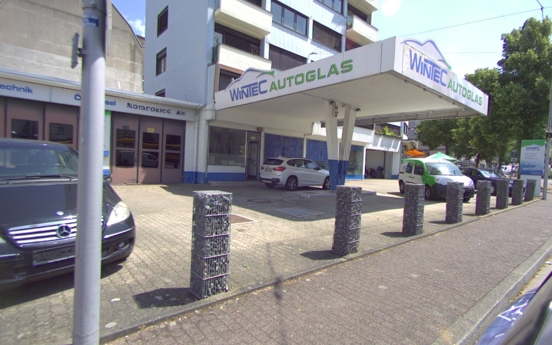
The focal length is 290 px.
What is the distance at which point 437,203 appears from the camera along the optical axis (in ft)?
36.9

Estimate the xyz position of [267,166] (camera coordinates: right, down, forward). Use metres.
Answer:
(-0.43, -0.29, 14.19)

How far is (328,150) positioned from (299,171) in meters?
2.06

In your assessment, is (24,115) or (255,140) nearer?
(24,115)

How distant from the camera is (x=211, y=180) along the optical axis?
15.4 metres

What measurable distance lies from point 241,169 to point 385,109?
815 centimetres

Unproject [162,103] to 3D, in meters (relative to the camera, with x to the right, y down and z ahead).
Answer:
(-5.50, -3.21, 14.00)

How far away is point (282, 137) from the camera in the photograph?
18676 mm

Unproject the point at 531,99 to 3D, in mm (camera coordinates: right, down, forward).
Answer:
(20310, -5559, 23512)

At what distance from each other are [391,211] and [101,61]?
824 cm

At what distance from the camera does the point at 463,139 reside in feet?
138

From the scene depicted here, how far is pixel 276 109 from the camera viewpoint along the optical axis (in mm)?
15491

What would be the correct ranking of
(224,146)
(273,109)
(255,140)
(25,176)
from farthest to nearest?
(224,146) → (255,140) → (273,109) → (25,176)

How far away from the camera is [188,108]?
1493cm

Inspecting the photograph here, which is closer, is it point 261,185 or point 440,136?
point 261,185

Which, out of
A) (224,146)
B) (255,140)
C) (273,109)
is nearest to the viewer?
(273,109)

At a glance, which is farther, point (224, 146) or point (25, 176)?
point (224, 146)

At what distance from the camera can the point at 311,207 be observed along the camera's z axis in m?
8.67

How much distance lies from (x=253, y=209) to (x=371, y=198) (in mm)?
6221

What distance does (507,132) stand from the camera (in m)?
24.4

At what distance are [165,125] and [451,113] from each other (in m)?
13.5

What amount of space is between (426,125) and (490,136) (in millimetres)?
25444

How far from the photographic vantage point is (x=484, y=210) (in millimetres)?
9090
